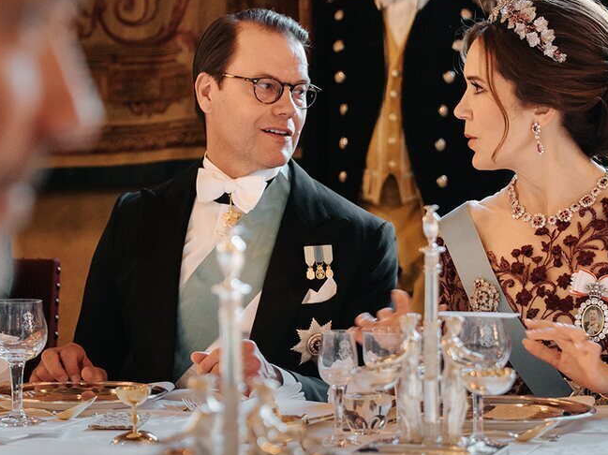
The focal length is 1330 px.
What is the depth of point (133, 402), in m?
2.166
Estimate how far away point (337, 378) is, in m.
2.125
